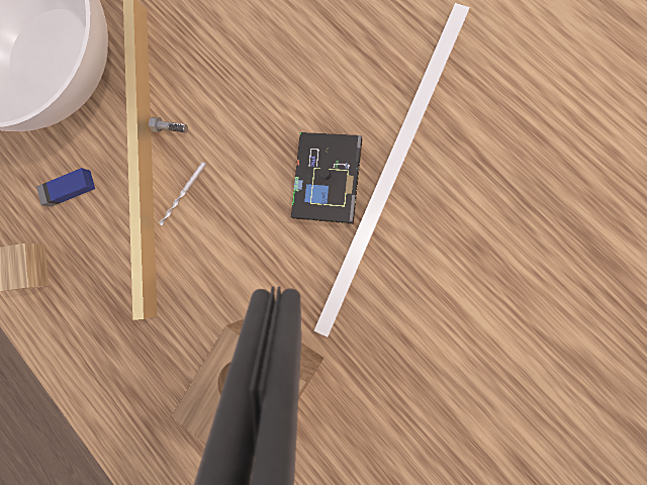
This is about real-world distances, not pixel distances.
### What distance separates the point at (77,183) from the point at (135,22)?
160 millimeters

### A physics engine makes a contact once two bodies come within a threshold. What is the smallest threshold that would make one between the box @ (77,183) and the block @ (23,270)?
38 millimeters

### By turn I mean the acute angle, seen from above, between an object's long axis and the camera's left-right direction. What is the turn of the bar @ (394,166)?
66°

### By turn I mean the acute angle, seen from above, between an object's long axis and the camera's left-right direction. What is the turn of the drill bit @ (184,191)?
52°

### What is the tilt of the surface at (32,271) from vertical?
0°

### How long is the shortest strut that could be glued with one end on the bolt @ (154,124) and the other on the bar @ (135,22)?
4 millimeters

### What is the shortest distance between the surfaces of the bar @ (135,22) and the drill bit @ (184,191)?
6 millimeters

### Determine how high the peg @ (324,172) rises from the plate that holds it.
10 millimeters

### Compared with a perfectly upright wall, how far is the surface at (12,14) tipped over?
47°

